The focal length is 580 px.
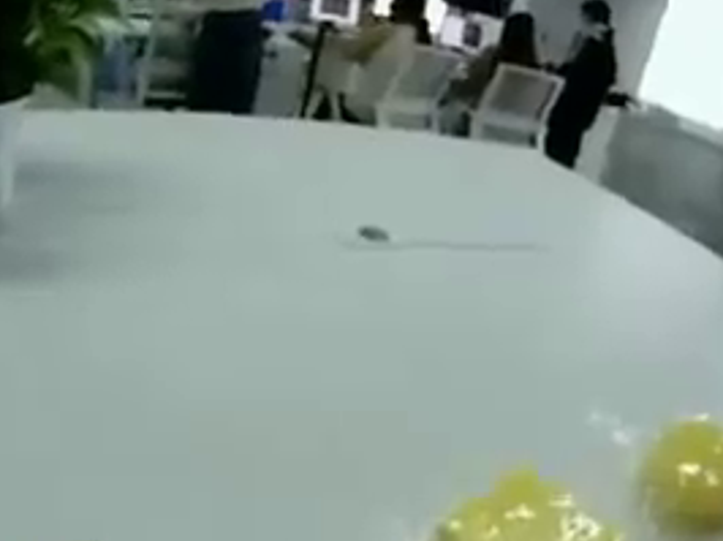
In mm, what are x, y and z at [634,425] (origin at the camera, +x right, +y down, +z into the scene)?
(214, 124, 408)

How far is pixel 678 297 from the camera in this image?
0.68m

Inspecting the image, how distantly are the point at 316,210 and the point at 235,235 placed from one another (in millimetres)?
137

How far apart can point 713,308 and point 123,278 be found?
2.334 feet

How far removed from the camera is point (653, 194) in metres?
1.47

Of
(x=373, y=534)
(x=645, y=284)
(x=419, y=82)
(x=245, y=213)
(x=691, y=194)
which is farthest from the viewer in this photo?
(x=419, y=82)

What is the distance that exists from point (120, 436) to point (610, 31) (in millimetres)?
3679

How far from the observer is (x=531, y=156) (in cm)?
129.1

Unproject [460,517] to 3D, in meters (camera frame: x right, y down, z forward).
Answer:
(0.045, 0.118, 0.253)

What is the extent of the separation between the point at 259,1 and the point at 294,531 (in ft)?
8.57

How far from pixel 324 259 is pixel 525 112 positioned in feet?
8.58

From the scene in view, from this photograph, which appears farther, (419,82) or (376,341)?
(419,82)

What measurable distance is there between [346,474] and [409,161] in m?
0.73

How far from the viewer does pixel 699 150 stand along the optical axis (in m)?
1.43

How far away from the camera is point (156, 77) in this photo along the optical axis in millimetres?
2833

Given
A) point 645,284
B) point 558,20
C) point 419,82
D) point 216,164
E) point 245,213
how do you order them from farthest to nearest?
point 558,20 → point 419,82 → point 216,164 → point 645,284 → point 245,213

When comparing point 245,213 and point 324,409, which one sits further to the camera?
point 245,213

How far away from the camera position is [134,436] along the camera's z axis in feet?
1.02

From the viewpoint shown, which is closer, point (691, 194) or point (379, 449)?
point (379, 449)

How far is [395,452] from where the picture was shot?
34.5 cm

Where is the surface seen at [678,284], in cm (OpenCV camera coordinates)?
(44.7, 1.8, 73.0)

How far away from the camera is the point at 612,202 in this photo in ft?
3.49

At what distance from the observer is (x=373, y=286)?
538 mm
